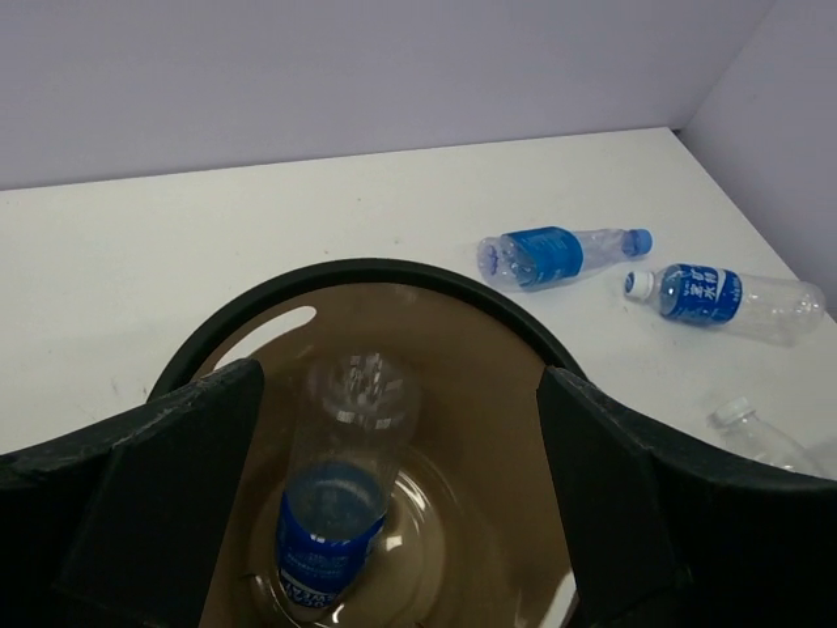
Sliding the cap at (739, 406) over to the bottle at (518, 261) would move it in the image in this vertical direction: up.
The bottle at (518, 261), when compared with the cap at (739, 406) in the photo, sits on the left.
